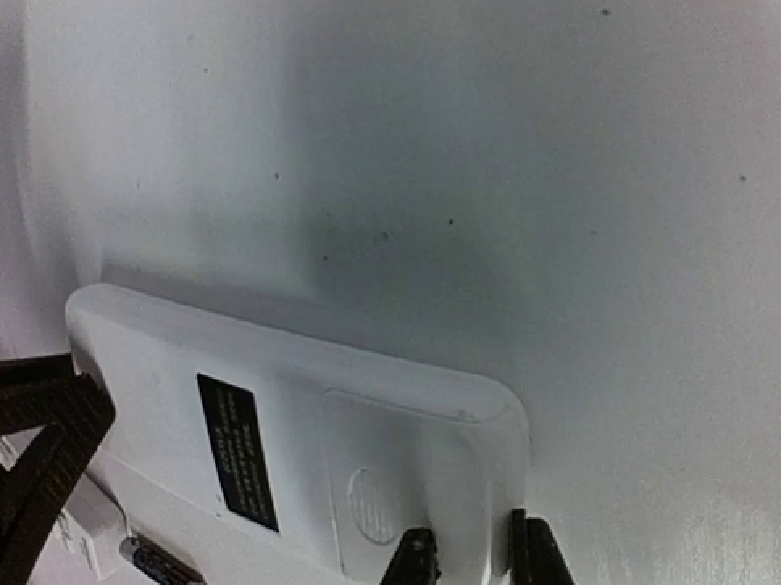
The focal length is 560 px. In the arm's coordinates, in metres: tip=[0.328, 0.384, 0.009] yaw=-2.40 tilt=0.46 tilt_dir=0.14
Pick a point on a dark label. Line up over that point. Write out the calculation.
Dark label: pixel (231, 419)
Where the gripper would land: (469, 551)
Error right in the picture: about -0.050 m
Error up in the picture: about 0.020 m
Picture right, in the arm's axes = (cos(yaw), sin(yaw)) = (cos(-2.40), sin(-2.40)) = (-0.737, -0.675)
Picture up, in the arm's axes = (-sin(yaw), cos(yaw)) = (0.675, -0.737)
Move = error right * picture right + error up * picture up = -0.050 * (-0.737, -0.675) + 0.020 * (0.675, -0.737) = (0.050, 0.019) m
New position = tip + move = (0.328, 0.384) + (0.050, 0.019) = (0.378, 0.403) m
Distance to move = sqrt(0.050^2 + 0.019^2) = 0.053 m
Already lined up (within 0.02 m)? 0.053 >= 0.02, so no
